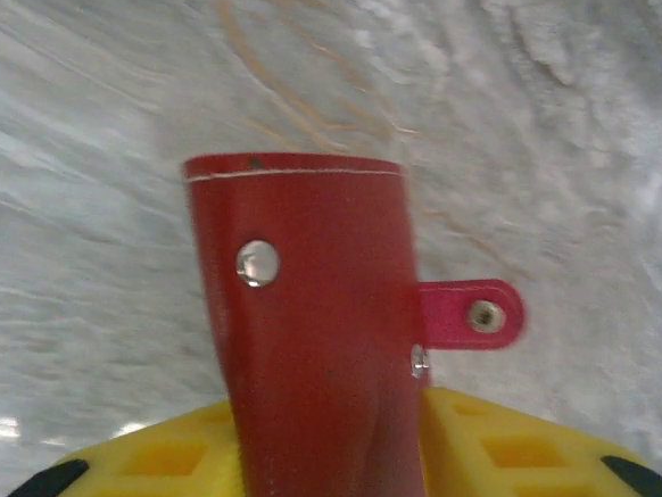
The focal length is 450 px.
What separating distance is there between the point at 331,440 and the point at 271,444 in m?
0.01

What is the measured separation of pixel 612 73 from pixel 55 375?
0.23 m

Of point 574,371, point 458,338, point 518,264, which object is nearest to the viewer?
point 458,338

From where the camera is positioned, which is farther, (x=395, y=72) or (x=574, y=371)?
(x=574, y=371)

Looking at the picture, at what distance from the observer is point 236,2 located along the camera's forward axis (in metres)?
0.11

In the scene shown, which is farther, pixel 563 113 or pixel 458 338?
pixel 563 113

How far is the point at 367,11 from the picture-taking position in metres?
0.13

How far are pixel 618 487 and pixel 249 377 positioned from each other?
52mm

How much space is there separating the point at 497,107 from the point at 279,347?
0.13 m

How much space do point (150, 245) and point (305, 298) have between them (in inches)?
2.17

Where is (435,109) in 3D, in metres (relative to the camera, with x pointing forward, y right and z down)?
(0.145, 0.034, -0.046)

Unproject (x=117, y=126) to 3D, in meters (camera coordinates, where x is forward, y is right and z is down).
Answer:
(0.105, -0.050, -0.029)

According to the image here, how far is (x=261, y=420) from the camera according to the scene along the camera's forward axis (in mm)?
68

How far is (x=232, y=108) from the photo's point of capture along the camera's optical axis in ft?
0.38

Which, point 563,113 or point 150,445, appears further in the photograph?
point 563,113

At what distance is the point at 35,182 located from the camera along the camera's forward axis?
0.10 meters

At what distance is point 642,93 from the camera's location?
0.637ft

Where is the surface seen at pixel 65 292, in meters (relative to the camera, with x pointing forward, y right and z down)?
(0.104, -0.062, 0.010)

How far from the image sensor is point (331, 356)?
7.8 cm

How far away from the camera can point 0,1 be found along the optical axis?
93 millimetres

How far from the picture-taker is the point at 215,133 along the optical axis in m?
0.12

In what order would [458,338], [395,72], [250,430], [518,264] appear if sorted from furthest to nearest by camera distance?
1. [518,264]
2. [395,72]
3. [458,338]
4. [250,430]
